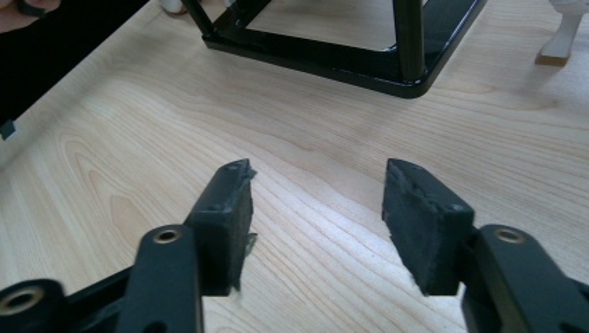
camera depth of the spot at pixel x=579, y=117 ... 6.7 inches
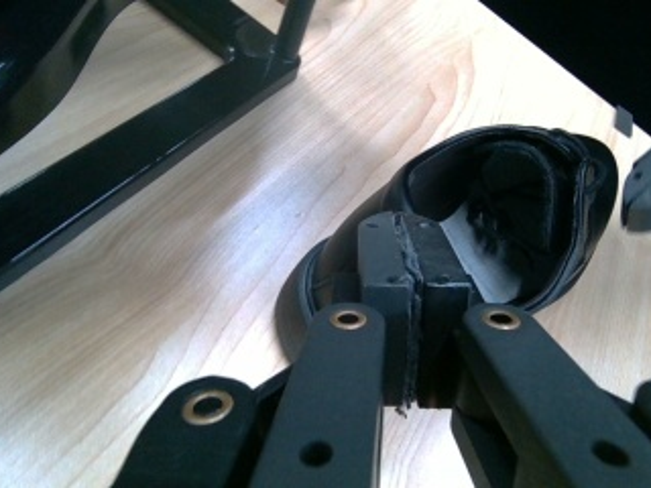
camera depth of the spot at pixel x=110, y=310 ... 7.5 inches
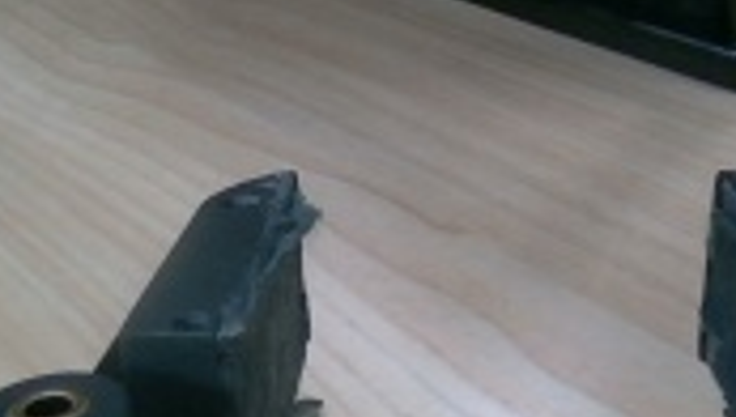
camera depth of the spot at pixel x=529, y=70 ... 9.9 inches
